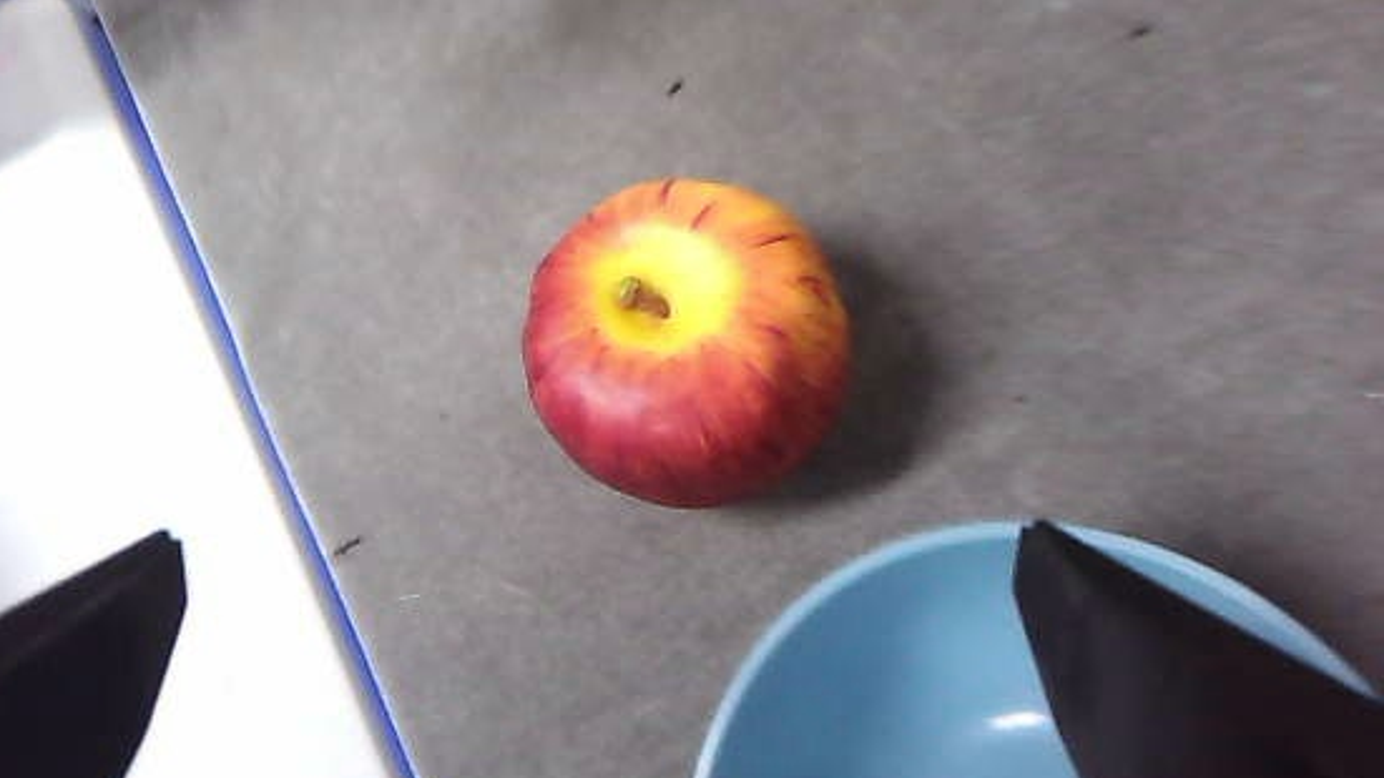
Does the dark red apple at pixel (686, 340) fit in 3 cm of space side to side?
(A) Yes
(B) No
(B)
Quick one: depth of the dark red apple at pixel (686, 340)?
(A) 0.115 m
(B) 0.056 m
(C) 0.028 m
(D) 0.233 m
(D)
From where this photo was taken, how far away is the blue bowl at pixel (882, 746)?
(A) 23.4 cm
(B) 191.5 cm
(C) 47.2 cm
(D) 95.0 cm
(A)
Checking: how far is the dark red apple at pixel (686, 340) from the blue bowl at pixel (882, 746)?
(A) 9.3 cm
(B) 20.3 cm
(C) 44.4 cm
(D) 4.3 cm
(A)
